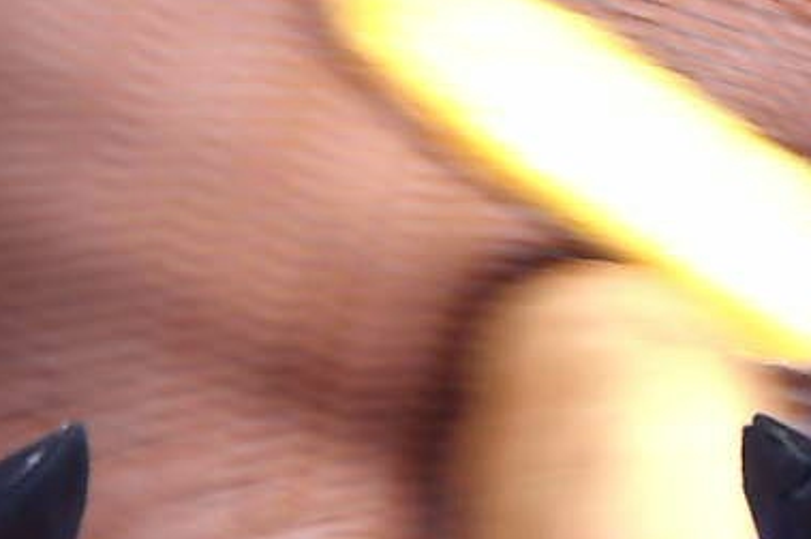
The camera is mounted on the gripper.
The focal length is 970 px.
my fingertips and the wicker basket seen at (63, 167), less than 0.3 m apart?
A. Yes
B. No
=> A
